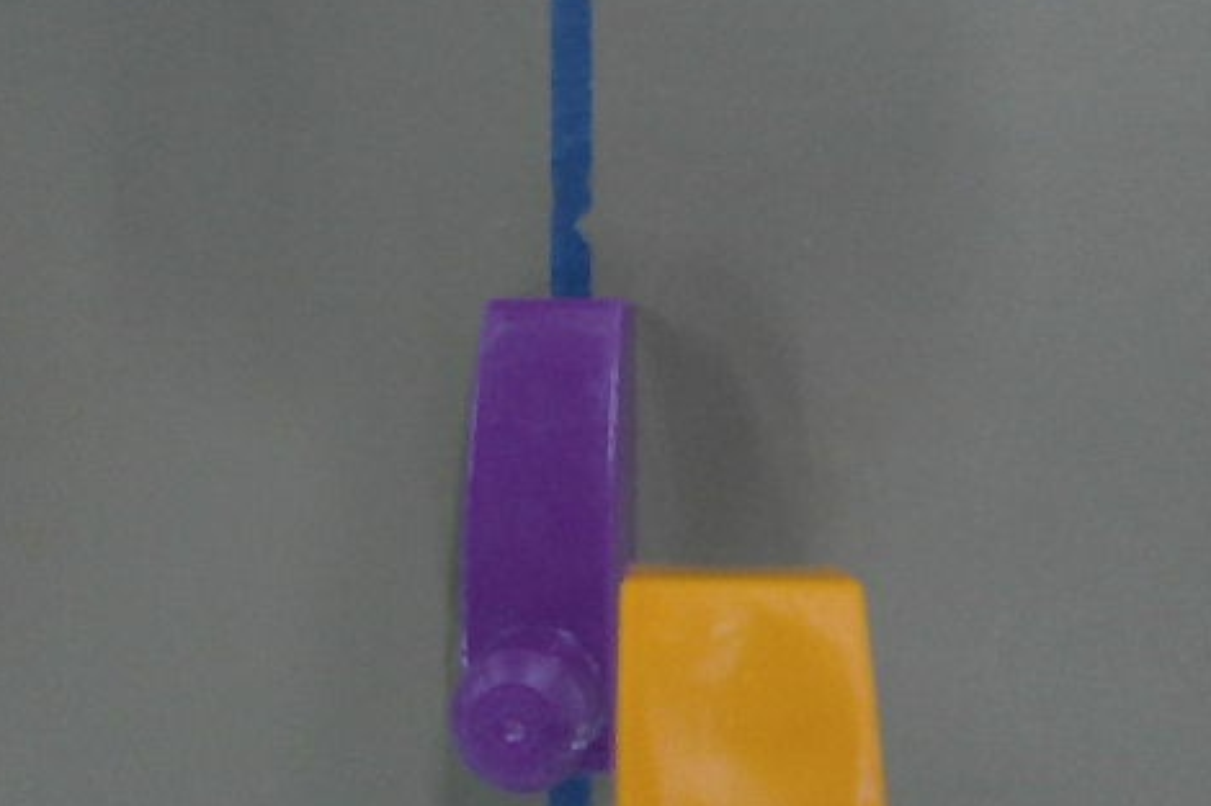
Would you mind estimating how wide the purple block is (metres)? Round it.

About 0.03 m, judging by the image.

Depth of the purple block from the viewer (metres)? Round it.

It's 0.24 m away.

What's the biggest dimension of the purple block (metres)? Round it.

around 0.09 m

